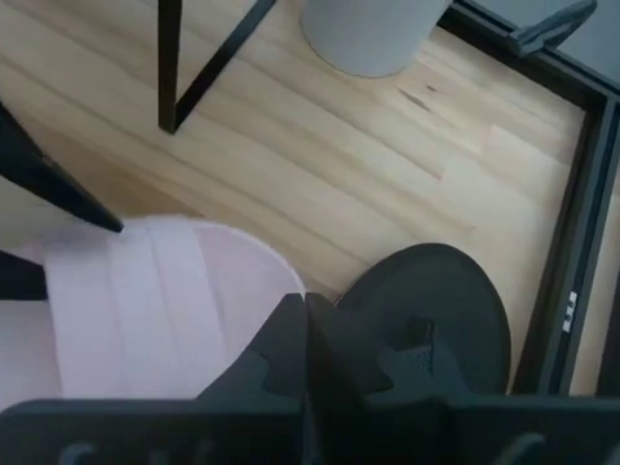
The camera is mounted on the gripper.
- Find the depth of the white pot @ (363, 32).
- It's roughly 28.7 cm from the lens.
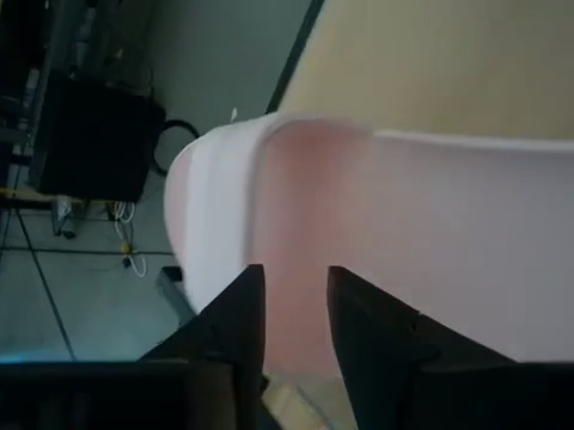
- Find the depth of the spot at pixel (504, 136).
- It's roughly 13.3 cm from the lens.
